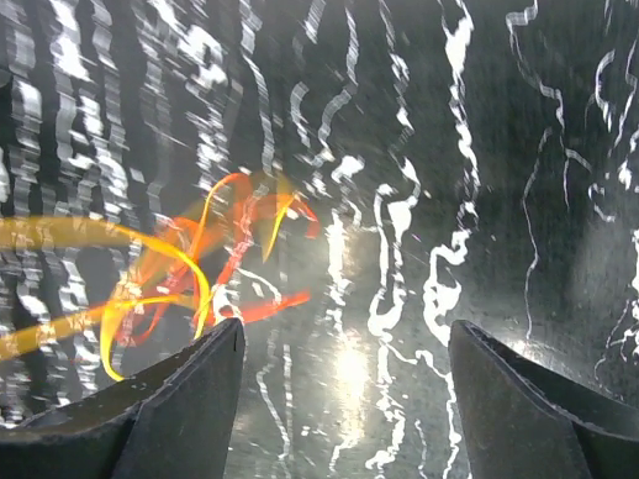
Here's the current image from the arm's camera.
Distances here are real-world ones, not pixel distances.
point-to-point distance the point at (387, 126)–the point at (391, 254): 8.4 centimeters
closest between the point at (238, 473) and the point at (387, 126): the point at (387, 126)
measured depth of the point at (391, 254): 32.4 centimeters
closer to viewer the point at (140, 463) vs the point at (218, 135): the point at (140, 463)
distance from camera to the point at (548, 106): 27.8 centimeters
